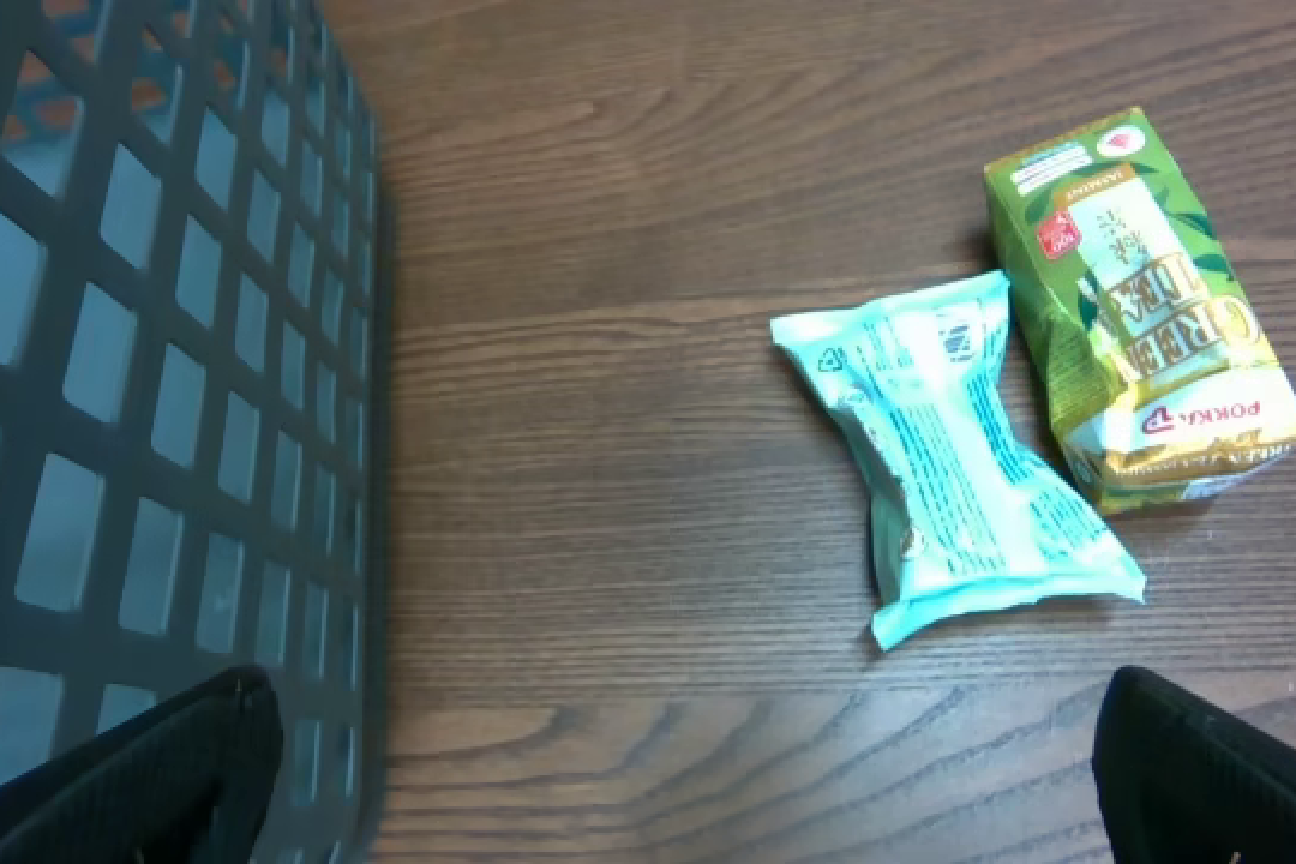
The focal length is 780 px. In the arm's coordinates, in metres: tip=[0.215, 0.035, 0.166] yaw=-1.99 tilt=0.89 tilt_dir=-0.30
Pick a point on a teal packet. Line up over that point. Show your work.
Teal packet: pixel (992, 541)
Where the gripper would land: (746, 759)
Offset right in the image: about 0.078 m
Offset up in the image: about 0.061 m
Image right, in the arm's axes = (cos(yaw), sin(yaw)) = (cos(-1.99), sin(-1.99)) = (-0.407, -0.913)
Image up, in the arm's axes = (-sin(yaw), cos(yaw)) = (0.913, -0.407)
Move = offset right * image right + offset up * image up = 0.078 * (-0.407, -0.913) + 0.061 * (0.913, -0.407) = (0.024, -0.096) m
New position = tip + move = (0.215, 0.035) + (0.024, -0.096) = (0.239, -0.061) m
Distance to move = sqrt(0.024^2 + (-0.096)^2) = 0.099 m
Lined up before the move (within 0.02 m)? 0.099 >= 0.02, so no
